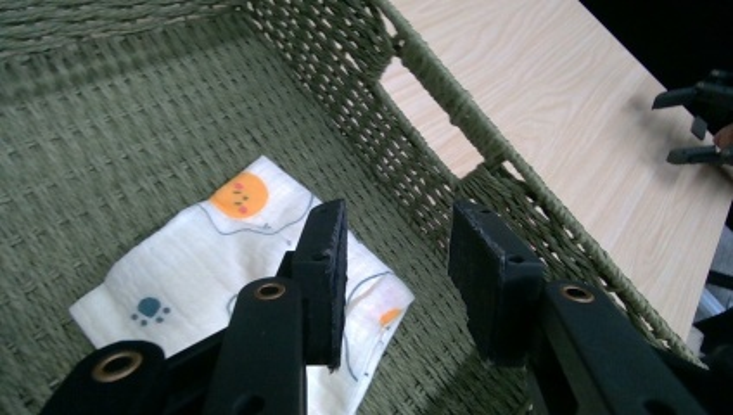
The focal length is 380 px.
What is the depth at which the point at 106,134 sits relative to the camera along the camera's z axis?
234 mm

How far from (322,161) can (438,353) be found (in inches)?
6.24

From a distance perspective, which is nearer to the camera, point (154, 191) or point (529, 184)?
point (529, 184)

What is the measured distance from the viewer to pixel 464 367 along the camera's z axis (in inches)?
10.07

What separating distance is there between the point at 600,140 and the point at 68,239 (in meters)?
0.51

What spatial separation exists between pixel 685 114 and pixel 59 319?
0.74 meters

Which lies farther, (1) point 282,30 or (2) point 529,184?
(1) point 282,30

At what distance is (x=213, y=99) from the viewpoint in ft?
0.89

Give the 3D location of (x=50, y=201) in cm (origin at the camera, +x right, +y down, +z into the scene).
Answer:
(-17.6, -0.3, 20.8)

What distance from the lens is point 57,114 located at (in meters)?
0.23

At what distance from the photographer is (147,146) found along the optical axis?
240mm

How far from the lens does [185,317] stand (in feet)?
0.64

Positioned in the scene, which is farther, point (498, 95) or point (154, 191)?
point (498, 95)

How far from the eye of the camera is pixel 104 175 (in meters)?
0.22

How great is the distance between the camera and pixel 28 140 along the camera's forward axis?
0.22 metres

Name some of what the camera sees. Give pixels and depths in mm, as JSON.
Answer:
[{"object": "white printed cloth", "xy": [215, 251], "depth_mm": 209}]

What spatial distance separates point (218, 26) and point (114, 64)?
84mm

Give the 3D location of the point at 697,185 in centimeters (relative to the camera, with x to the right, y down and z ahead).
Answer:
(42.4, -2.7, 47.3)
